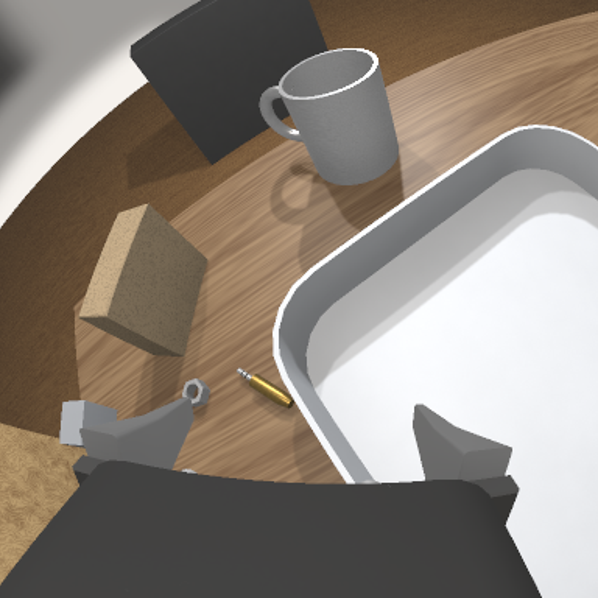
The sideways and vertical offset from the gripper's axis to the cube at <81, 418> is 0.172 metres to the left and 0.067 metres down.
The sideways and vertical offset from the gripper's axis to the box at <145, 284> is 0.109 metres to the left and 0.025 metres up.
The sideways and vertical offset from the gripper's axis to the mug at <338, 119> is 0.014 metres to the right and 0.126 metres up.
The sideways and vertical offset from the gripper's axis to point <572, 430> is 0.131 metres to the right and 0.037 metres down.
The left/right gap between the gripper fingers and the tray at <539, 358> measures 0.120 metres to the right.
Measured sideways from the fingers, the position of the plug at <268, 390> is 0.027 metres to the left.
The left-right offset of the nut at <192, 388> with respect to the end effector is 0.084 metres to the left.
